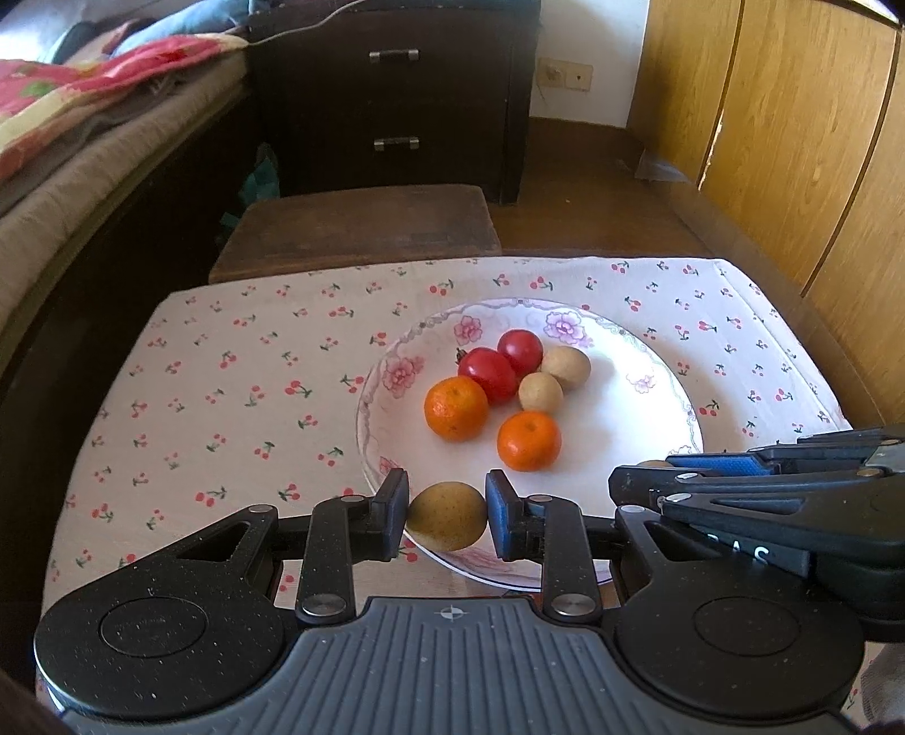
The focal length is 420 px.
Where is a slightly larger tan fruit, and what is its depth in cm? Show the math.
Position in the image: (446, 515)
Opposite edges: (446, 481), (446, 551)
Apparent size = 551 - 481 = 70 px
True size ≈ 2.5 cm
Depth = focal length * true size / apparent size = 420 * 2.5 / 70 = 15.0 cm
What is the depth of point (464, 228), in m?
0.392
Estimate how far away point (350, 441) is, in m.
0.239
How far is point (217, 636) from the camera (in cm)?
4.8
